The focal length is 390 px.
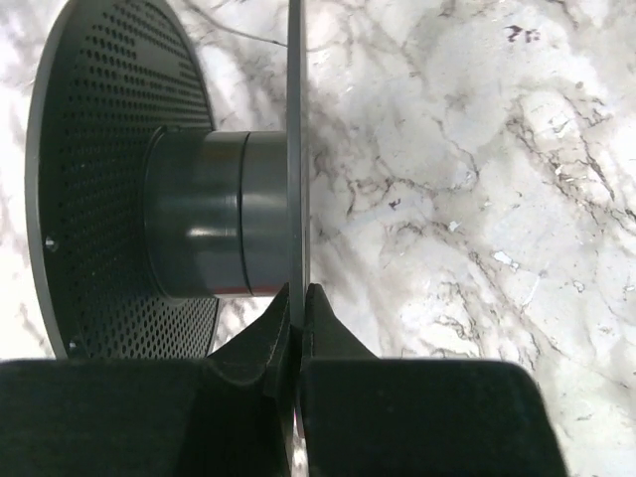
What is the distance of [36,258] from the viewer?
97 millimetres

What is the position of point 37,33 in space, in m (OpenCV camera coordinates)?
(-0.261, -0.193, 0.354)

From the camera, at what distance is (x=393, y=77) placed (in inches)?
11.00

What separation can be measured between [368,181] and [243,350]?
233 millimetres

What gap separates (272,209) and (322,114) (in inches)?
6.90

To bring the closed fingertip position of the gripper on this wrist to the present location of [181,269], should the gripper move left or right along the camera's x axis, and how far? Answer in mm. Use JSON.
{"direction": "left", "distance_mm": 49}

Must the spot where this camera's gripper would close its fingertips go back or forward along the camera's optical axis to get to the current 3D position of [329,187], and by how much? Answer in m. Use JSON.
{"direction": "forward", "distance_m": 0.159}

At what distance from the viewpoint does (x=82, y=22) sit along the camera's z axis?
0.372 ft

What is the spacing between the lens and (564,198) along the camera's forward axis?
26.5cm

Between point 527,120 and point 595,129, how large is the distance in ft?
0.138

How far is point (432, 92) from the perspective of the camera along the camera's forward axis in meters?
0.274

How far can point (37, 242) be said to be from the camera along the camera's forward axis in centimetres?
9.6

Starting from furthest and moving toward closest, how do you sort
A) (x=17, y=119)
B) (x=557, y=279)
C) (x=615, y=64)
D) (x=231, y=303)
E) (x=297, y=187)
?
(x=17, y=119), (x=231, y=303), (x=557, y=279), (x=615, y=64), (x=297, y=187)

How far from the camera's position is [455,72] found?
268 mm

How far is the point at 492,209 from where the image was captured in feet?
0.915

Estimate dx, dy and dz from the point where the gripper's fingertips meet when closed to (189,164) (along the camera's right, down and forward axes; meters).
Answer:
(-0.045, -0.050, 0.003)

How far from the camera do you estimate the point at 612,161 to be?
253 millimetres

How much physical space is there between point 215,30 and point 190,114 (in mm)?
158

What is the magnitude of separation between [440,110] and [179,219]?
0.677ft

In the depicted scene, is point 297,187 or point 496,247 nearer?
point 297,187

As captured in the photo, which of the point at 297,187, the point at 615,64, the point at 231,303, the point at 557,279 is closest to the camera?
the point at 297,187

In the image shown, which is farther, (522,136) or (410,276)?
(410,276)

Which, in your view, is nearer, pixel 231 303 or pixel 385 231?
pixel 385 231

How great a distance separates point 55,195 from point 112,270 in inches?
1.29

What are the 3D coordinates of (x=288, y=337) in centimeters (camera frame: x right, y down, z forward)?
(-0.8, 2.2, 9.2)

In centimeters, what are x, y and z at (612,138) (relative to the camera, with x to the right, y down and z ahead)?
(19.0, -6.8, 25.1)

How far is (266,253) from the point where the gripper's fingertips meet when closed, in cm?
2.1
